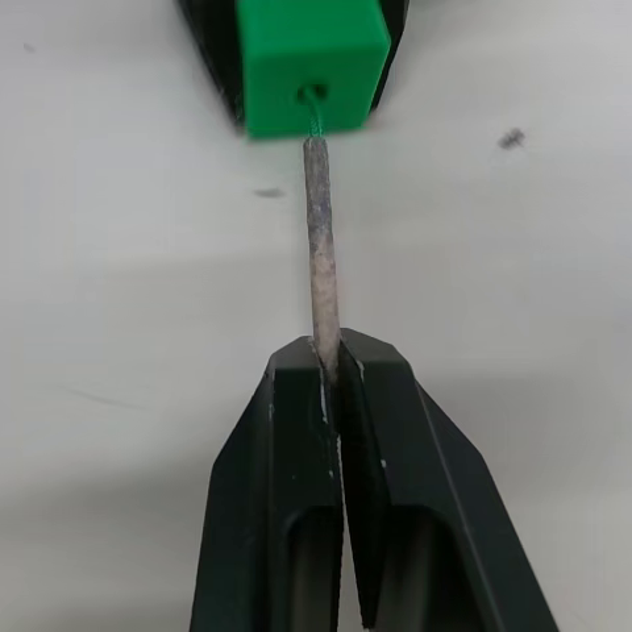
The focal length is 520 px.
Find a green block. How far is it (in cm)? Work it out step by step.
Pixel: (324, 45)
Edges: (243, 69), (386, 58)
Size in the image = √((386 - 243)² + (69 - 58)²) = 143 px
True size ≈ 2.9 cm
Distance = focal length · true size / size in the image = 520 · 2.9 / 143 = 10.5 cm
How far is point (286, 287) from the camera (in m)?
0.104
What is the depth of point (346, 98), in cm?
10.8
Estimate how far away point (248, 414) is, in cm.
7.3
